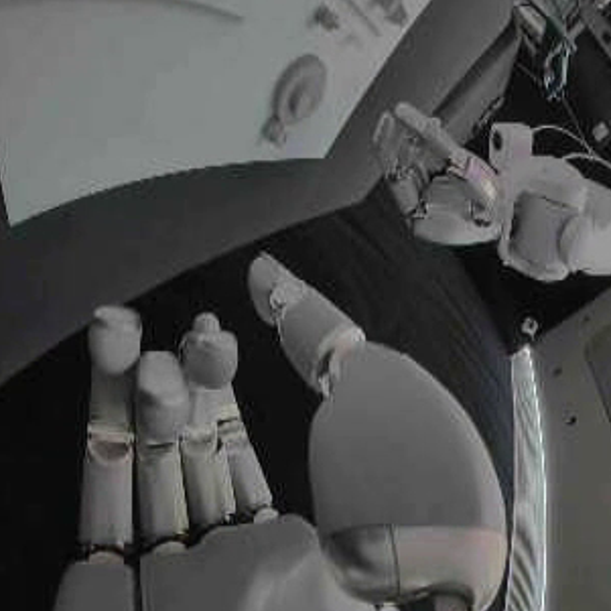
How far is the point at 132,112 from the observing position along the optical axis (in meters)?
0.141

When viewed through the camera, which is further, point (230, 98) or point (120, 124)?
point (230, 98)

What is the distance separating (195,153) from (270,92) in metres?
0.081

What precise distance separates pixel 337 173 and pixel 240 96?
352 millimetres

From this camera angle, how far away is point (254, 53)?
0.180 meters

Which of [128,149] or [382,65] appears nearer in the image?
[128,149]

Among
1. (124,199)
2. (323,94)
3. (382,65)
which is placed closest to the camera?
(124,199)

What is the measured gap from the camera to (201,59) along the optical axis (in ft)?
0.503

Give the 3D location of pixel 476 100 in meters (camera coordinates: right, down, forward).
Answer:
(0.694, -0.685, 0.909)

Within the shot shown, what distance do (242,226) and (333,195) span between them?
286 millimetres

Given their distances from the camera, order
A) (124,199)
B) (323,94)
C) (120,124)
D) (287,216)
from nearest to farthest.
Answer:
(120,124), (124,199), (323,94), (287,216)

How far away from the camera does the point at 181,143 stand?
7.60 inches

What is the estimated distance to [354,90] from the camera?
12.70 inches

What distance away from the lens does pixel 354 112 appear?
38.6cm

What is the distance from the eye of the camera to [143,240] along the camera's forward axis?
246mm

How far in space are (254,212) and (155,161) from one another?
0.716 ft

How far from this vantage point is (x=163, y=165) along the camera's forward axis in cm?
19.4

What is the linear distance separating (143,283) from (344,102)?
310mm

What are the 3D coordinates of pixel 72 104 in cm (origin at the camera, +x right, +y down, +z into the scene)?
(-12.3, -9.6, 10.3)

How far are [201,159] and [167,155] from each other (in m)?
0.039

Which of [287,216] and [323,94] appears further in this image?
[287,216]

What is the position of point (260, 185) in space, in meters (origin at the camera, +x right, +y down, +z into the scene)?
(-0.058, -0.131, 0.359)

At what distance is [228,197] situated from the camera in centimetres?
32.1
